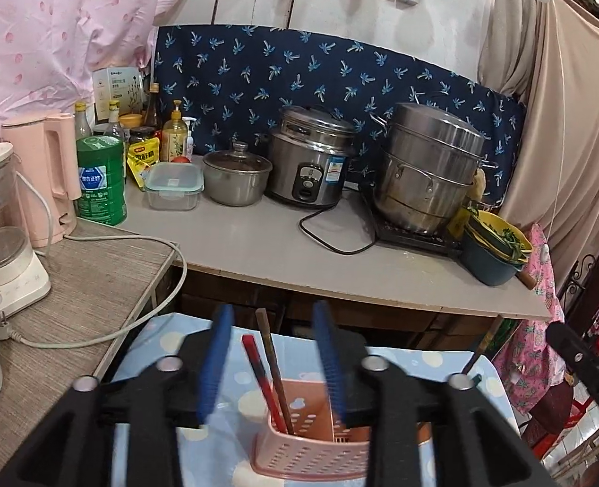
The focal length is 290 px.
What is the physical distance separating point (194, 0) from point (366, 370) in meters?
1.25

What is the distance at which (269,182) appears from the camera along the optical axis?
81.2 centimetres

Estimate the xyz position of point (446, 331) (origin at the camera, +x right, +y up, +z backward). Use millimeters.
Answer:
(458, -273, -791)

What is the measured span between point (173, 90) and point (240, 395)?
1013 millimetres

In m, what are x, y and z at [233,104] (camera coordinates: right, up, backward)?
(-0.228, 0.497, -0.934)

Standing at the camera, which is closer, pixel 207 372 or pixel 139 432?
pixel 139 432

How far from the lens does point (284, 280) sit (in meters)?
0.55

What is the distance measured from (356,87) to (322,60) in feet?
0.48

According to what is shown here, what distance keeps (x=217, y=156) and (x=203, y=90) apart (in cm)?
38.7

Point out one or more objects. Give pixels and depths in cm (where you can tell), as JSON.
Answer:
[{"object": "brown chopstick", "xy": [270, 360], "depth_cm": 21.9}, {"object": "red chopstick", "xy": [264, 382]}, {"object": "pink kettle", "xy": [44, 172], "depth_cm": 33.8}, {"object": "small lidded pot", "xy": [235, 176], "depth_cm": 70.0}, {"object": "green can", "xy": [100, 181], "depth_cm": 47.3}, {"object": "pink perforated utensil holder", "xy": [311, 448], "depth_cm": 21.2}]

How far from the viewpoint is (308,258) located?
62.2 cm

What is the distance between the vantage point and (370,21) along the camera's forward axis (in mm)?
826

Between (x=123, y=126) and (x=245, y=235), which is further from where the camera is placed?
(x=123, y=126)

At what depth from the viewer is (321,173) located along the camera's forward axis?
2.467 ft

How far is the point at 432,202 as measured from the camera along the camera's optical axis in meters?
0.68

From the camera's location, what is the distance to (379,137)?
96.7cm

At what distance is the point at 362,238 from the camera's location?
76.1 centimetres

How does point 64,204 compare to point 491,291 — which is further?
point 491,291
